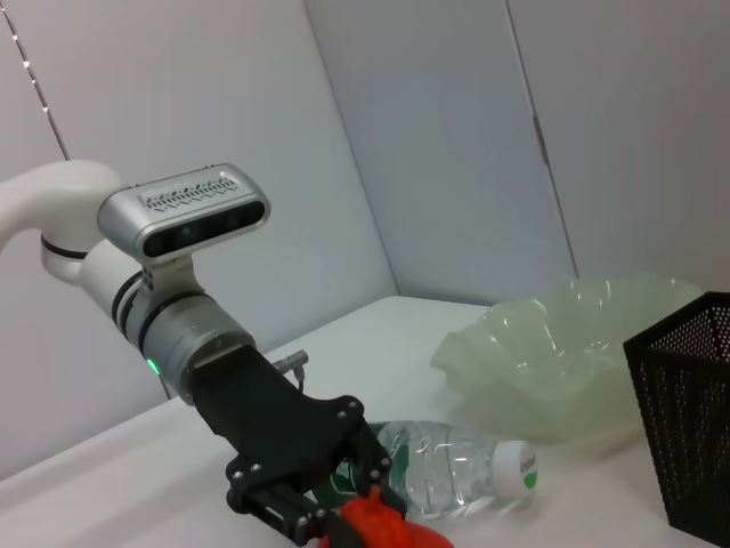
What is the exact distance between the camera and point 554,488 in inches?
17.71

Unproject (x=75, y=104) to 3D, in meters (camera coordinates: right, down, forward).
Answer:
(-0.357, -0.206, 0.839)

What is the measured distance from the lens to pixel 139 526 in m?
0.581

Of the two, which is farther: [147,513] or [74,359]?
[74,359]

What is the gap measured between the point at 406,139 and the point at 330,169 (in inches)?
6.61

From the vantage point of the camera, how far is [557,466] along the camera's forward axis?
47.3 cm

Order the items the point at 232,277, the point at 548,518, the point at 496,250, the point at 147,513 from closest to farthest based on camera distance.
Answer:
the point at 548,518
the point at 147,513
the point at 496,250
the point at 232,277

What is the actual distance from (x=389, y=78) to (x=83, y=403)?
0.552m

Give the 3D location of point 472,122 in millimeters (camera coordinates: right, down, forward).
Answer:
(108, -164, 744)

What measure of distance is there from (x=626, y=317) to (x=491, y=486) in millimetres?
241

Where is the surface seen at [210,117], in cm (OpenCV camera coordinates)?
(-21.4, -21.0, 91.7)

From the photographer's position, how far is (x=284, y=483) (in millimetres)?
349

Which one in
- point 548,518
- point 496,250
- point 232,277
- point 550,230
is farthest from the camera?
point 232,277

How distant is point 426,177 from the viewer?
0.870 meters

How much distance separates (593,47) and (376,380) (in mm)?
380

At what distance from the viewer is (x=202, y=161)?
91.7 centimetres

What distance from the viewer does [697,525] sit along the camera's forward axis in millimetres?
363

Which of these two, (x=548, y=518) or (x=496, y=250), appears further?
(x=496, y=250)

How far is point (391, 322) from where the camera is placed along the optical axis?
2.984 feet

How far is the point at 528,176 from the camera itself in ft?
2.295

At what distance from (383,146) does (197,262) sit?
0.293m

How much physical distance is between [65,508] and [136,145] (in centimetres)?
43.9

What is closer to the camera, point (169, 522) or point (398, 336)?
point (169, 522)
